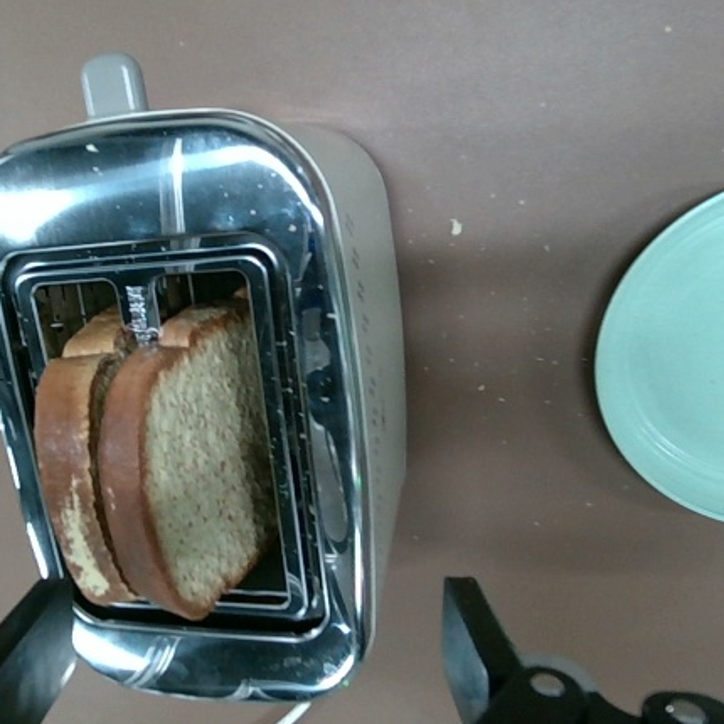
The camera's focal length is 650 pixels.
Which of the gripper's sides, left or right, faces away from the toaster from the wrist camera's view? right
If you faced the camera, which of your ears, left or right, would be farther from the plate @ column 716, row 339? right
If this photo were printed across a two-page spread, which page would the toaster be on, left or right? left
